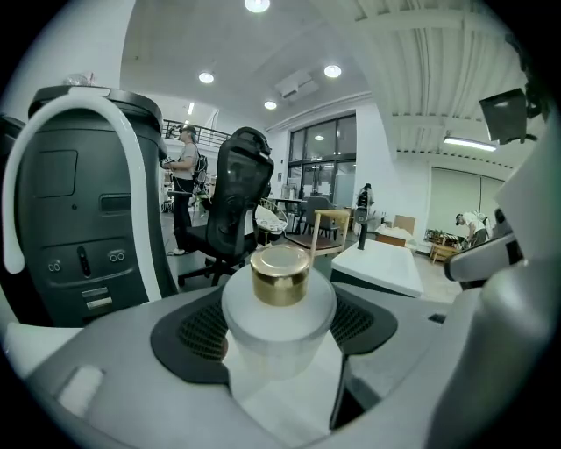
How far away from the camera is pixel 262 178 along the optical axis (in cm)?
87.4

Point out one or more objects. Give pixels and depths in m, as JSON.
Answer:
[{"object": "gold cap", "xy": [281, 274], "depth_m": 0.051}]

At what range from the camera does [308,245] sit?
94.0 centimetres

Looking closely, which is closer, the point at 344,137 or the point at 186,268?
the point at 186,268

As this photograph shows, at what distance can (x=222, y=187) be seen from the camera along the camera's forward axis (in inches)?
24.96

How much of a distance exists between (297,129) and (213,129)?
3784 mm

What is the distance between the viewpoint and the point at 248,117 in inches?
202.19

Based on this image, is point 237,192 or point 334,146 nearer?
point 237,192

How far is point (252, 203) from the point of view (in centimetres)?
84.4

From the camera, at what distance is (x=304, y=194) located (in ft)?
18.684

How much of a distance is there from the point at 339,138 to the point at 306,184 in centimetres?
232.9

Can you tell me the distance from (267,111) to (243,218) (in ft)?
21.654

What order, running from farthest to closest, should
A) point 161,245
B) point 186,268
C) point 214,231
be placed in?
point 186,268 → point 214,231 → point 161,245

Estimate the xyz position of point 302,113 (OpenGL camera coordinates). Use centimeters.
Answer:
(97.9, 451.2, -453.6)

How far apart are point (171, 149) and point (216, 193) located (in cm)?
479.2

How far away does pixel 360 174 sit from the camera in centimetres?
375.4

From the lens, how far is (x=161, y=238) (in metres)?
0.423

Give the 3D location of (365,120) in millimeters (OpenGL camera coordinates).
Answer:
(2900, 3443, -3347)
